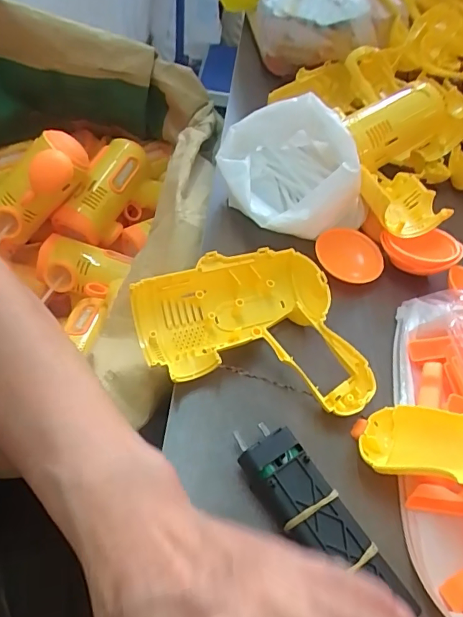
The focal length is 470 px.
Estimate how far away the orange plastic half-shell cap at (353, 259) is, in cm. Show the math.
Edges: (316, 256), (383, 256)
Real size ~ 5.3 cm
Apparent size = 383 - 316 = 67 px
Distance = focal length * real size / apparent size = 470 * 5.3 / 67 = 37.2 cm
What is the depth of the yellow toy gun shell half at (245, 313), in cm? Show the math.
Edges: (131, 310), (365, 357)
Real size ~ 15.6 cm
Apparent size = sqrt((365 - 131)**2 + (357 - 310)**2) = 239 px
Distance = focal length * real size / apparent size = 470 * 15.6 / 239 = 30.7 cm
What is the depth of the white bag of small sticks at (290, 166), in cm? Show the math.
Edges: (216, 165), (360, 165)
Real size ~ 12.0 cm
Apparent size = 360 - 216 = 144 px
Distance = focal length * real size / apparent size = 470 * 12.0 / 144 = 39.2 cm
